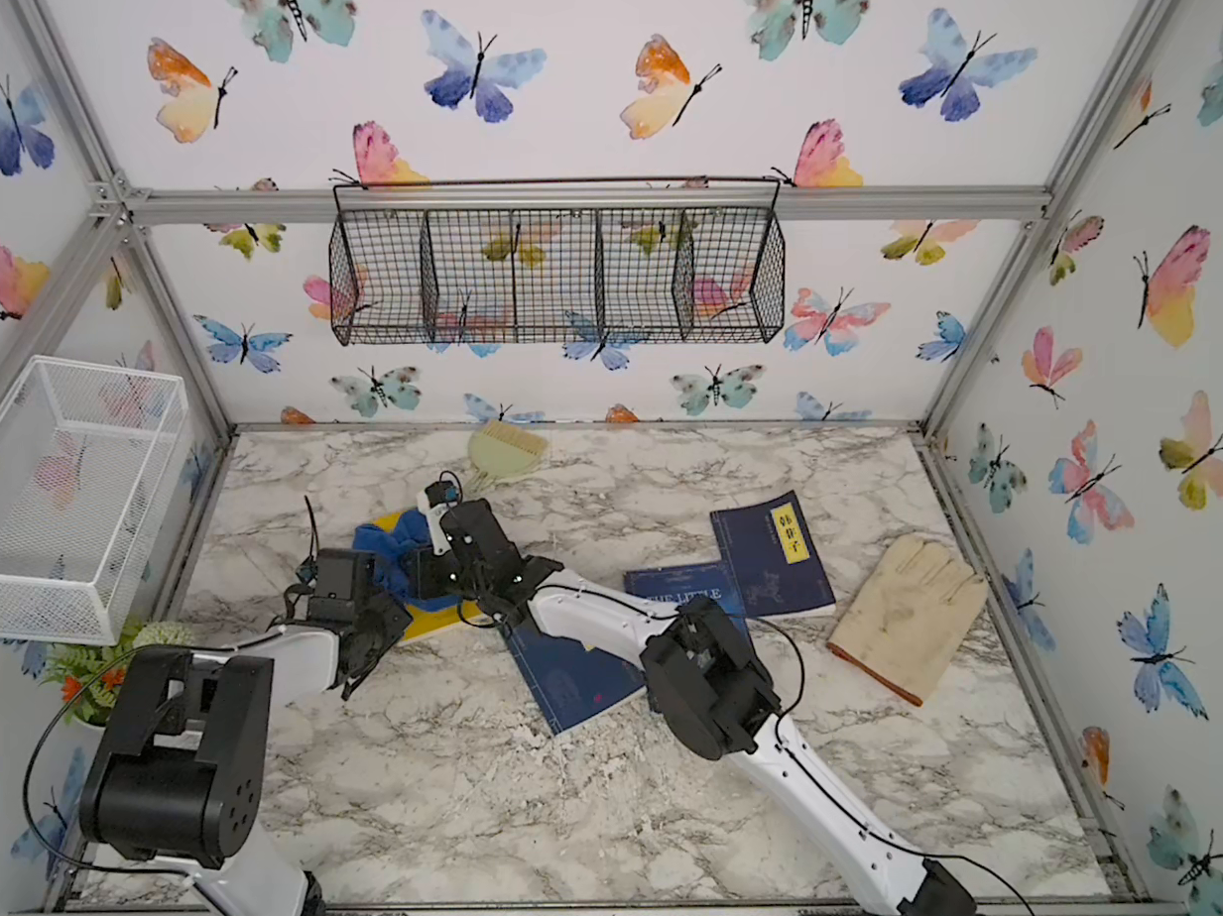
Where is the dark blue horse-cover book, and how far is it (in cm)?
(767, 548), 106.9 cm
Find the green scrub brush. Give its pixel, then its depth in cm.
(499, 451), 120.3 cm
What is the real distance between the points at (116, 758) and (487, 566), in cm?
43.8
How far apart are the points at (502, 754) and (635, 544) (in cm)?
36.1
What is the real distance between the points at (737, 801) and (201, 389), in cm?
97.6
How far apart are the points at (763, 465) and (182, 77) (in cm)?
93.4
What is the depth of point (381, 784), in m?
0.870
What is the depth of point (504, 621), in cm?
82.7
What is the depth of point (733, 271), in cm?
100.6
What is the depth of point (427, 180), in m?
0.954
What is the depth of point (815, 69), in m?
0.852
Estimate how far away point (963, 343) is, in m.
1.141
